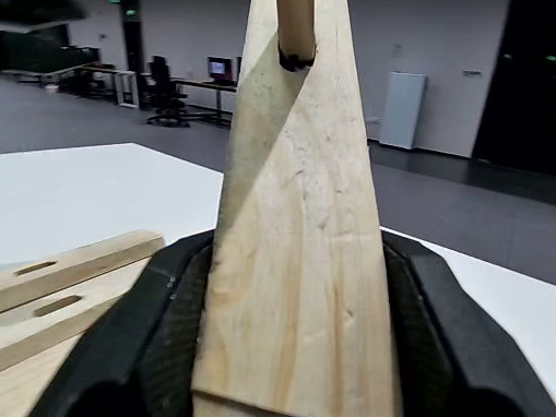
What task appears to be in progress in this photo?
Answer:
The task appears to be the handling or assembly of wooden parts.
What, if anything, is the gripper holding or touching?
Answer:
The gripper appears to be holding a light-coloured wooden piece between its black fingers.
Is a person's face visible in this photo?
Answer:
No, a person's face is not visible in this photo.
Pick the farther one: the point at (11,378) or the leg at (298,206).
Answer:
The point at (11,378).
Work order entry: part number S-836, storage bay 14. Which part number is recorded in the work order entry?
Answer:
The recorded part number is S-836.
